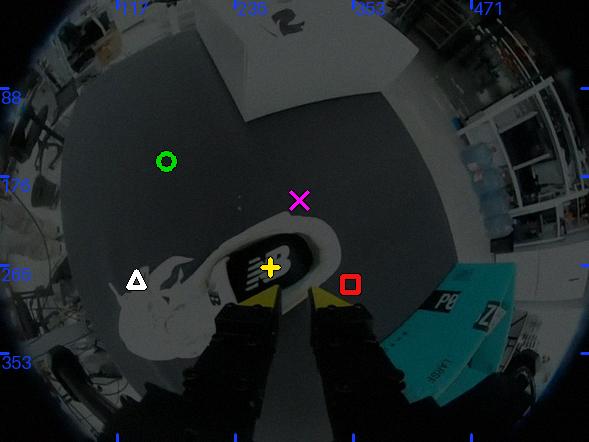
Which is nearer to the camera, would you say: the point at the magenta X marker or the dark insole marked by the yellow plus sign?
dark insole marked by the yellow plus sign
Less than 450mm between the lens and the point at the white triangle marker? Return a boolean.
true
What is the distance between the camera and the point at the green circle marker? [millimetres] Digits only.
222
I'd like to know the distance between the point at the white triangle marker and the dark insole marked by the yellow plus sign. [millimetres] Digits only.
191
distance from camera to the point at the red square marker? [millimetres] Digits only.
255
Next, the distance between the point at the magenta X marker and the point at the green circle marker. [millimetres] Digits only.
197
